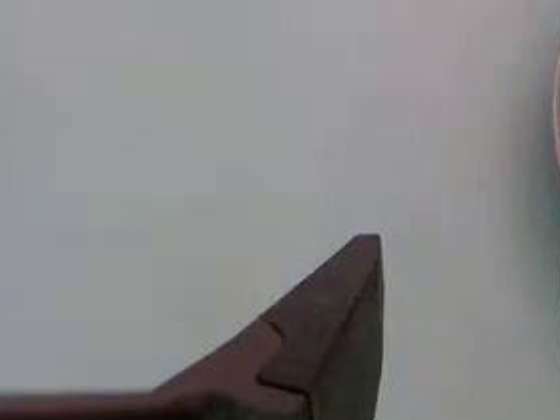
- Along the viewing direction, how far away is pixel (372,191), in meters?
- It's 0.226 meters away.
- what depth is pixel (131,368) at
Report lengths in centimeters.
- Its depth is about 19.9 centimeters.
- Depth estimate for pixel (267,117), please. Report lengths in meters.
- Maybe 0.243 meters.
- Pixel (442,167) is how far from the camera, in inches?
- I'd estimate 9.0 inches.
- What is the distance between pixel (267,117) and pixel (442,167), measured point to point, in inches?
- Estimated: 2.6 inches.
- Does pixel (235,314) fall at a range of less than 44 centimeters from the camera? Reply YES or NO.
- YES
